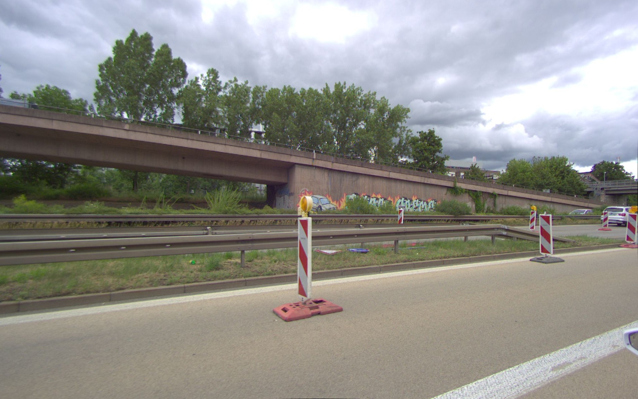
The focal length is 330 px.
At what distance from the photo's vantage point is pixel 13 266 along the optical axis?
5.53 m

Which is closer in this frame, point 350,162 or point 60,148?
point 60,148

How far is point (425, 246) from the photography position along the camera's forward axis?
361 inches

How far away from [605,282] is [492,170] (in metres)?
82.4

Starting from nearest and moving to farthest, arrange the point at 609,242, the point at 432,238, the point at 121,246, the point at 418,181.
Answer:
the point at 121,246 < the point at 432,238 < the point at 609,242 < the point at 418,181

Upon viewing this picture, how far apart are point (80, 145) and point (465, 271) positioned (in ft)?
97.8

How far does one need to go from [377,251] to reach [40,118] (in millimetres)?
26904

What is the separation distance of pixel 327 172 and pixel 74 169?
36276mm

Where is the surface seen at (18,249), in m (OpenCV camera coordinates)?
(-4.34, 0.65, 4.68)

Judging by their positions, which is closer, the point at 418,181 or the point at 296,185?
the point at 296,185

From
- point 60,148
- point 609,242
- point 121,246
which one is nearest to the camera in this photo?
point 121,246

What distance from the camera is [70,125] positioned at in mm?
23781

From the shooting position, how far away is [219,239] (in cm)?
612

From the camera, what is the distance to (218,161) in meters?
30.3

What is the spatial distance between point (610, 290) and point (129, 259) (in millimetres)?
8701

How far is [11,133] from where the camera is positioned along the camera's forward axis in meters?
24.5

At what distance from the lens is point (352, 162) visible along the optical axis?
110ft

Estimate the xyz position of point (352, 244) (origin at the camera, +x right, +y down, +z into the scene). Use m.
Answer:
(0.84, 1.10, 8.84)

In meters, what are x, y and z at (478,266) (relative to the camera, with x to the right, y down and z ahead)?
(3.66, 1.44, 7.63)

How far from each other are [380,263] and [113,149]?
27.5 meters

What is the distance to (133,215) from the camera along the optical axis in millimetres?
14770

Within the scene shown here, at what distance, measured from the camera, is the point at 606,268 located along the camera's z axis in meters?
7.73
